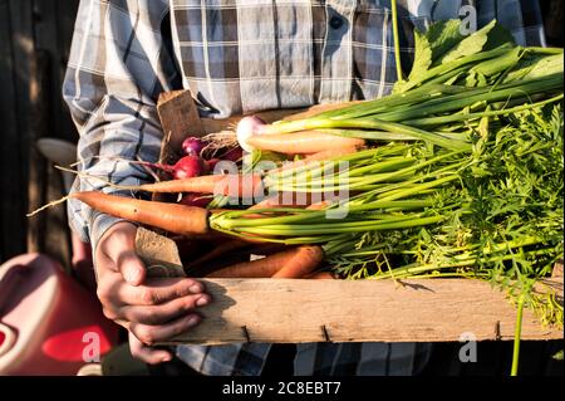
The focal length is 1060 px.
the wooden crate longest visible dimension = 18.1 inches
